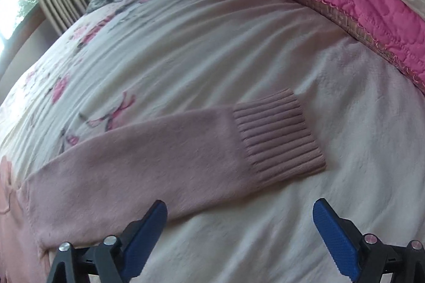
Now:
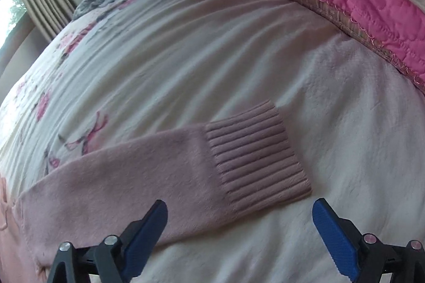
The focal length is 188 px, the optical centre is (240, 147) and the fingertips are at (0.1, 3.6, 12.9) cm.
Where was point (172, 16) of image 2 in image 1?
[196, 12]
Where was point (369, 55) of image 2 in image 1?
[373, 57]
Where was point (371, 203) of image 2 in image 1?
[377, 179]
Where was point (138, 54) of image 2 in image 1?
[166, 43]
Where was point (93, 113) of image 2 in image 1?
[119, 93]
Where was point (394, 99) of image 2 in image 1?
[395, 94]
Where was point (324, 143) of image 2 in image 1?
[335, 127]
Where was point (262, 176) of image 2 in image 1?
[284, 151]
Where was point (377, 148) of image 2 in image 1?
[380, 133]
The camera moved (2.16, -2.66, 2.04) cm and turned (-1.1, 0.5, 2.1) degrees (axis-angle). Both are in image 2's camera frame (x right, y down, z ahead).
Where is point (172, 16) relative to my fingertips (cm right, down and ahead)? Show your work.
Match in image 1: (196, 12)
Lens distortion: too large to triangulate
Depth ≈ 21.8 cm
Right of the camera ≈ -10.3 cm
Down from the camera ≈ -19.7 cm
Offset = (right, down, depth) - fingertips = (-10.3, -19.7, 21.8) - (0.1, 3.6, 12.9) = (-10.4, -23.3, 8.9) cm
Would the fingertips close on that exact spot? no
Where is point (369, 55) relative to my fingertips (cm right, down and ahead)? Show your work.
Match in image 1: (373, 57)
Lens distortion: too large to triangulate
Depth ≈ 20.2 cm
Right of the camera ≈ 18.9 cm
Down from the camera ≈ -13.4 cm
Offset = (right, down, depth) - fingertips = (18.9, -13.4, 20.2) - (0.1, 3.6, 12.9) = (18.8, -17.0, 7.3) cm
Would the fingertips close on that exact spot? no
